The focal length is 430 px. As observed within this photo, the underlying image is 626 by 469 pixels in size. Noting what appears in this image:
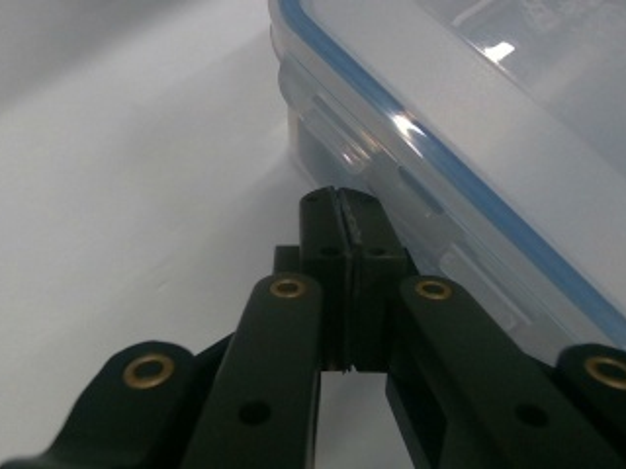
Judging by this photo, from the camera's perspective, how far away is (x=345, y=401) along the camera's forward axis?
0.127 m

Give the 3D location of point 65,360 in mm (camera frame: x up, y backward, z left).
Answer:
(-38, -126, 75)

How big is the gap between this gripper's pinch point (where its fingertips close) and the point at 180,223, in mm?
62

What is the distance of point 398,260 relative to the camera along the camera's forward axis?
8.4cm

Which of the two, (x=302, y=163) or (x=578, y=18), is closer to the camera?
(x=302, y=163)

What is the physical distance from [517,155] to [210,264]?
0.392 feet

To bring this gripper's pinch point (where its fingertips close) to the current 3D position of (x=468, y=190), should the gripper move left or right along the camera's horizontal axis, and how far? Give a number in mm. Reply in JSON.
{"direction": "right", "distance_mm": 23}

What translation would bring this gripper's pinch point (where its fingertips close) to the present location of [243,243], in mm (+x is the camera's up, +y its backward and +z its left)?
(-1, -30, 32)

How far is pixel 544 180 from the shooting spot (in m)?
0.158

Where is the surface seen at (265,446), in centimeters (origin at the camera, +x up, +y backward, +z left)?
(-2.4, -4.9, 0.6)

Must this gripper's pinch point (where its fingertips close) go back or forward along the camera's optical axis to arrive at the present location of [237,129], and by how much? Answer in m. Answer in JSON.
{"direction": "forward", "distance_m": 0.046}

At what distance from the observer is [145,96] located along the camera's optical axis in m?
0.160

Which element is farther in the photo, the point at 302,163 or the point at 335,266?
the point at 302,163

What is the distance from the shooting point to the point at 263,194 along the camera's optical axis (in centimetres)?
14.9

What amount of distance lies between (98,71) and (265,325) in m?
0.144

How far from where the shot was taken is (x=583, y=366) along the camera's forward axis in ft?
0.206

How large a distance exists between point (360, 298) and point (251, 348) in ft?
0.093

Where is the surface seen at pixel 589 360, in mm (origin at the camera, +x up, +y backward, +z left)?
(-19, -64, -42)

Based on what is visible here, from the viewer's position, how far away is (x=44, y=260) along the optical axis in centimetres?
13.7

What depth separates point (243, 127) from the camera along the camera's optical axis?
15.8 centimetres

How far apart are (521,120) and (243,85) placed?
0.109m

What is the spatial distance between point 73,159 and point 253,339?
4.78 inches

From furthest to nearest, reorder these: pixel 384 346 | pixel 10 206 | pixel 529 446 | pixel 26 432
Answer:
pixel 10 206
pixel 26 432
pixel 384 346
pixel 529 446

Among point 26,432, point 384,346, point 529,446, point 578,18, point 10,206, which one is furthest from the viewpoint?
point 578,18

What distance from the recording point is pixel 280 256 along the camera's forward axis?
3.73 inches

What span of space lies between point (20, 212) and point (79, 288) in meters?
0.036

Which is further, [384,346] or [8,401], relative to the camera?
[8,401]
